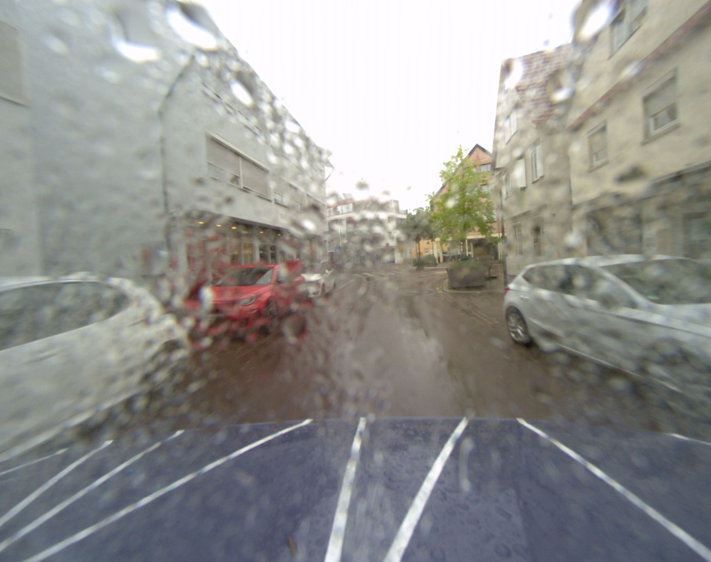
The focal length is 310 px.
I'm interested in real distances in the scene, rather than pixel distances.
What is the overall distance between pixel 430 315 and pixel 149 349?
22.8 ft

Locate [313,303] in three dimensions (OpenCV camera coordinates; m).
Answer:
(-1.64, 0.87, 12.04)

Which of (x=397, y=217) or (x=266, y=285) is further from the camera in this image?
(x=397, y=217)

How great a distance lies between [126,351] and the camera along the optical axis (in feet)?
10.7

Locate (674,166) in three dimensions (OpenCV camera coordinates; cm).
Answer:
(716, -257, 654)

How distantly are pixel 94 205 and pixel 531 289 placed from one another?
41.6ft

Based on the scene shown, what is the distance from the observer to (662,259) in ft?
23.7

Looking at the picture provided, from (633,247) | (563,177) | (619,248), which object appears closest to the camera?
(633,247)

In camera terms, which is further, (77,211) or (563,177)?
(563,177)

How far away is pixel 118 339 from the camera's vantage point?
3.20 metres

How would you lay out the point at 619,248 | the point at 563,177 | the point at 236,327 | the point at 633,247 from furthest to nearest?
the point at 563,177 → the point at 619,248 → the point at 633,247 → the point at 236,327

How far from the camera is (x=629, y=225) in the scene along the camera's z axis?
829 centimetres

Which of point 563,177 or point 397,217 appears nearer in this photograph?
point 563,177

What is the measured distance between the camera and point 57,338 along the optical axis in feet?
8.95

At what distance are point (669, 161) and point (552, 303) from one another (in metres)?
5.86

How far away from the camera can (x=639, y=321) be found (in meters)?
3.01

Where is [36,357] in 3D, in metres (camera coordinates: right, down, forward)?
(-2.50, 0.59, 2.50)

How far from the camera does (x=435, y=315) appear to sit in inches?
347

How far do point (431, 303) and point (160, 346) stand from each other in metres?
9.03

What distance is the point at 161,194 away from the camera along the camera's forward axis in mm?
9386

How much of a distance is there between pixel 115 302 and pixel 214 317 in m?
2.68

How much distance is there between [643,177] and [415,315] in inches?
272

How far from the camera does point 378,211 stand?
5528 centimetres
